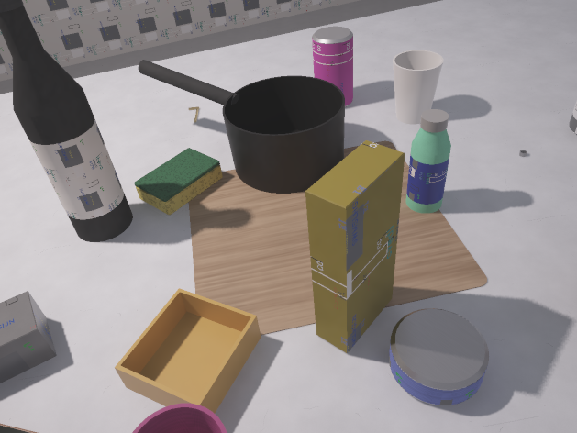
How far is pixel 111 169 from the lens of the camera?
0.597m

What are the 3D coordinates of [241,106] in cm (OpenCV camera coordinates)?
(-7.0, -16.5, 72.5)

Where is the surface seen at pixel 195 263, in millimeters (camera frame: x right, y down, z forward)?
(-112, 57, 580)

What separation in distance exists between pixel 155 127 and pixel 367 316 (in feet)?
1.788

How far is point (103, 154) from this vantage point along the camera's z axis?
577 mm

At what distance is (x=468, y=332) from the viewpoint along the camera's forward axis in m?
0.437

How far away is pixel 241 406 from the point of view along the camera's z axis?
0.438 metres

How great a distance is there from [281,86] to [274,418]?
491mm

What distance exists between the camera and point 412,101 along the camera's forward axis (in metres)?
0.748

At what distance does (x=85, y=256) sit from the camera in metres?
0.608

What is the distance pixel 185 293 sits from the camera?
50.0cm

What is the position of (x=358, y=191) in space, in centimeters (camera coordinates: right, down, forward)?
(5.2, -1.9, 36.0)

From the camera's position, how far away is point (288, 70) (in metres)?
0.974

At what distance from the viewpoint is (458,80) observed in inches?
34.57
